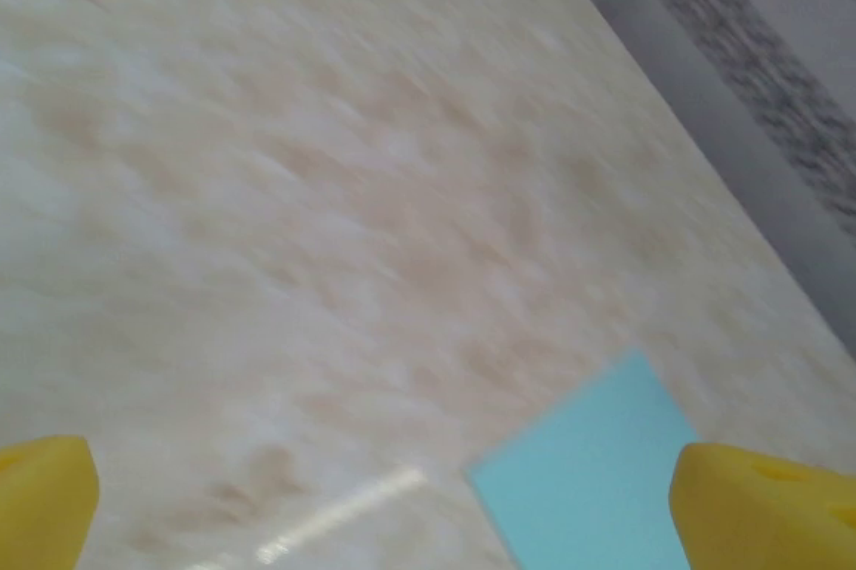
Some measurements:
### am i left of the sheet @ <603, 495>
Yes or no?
yes

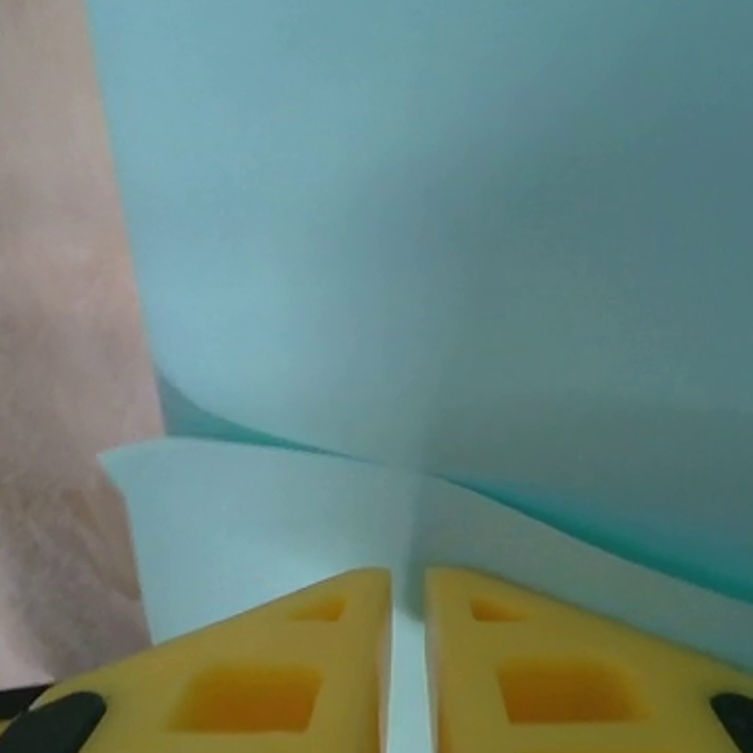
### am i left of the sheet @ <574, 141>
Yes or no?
yes

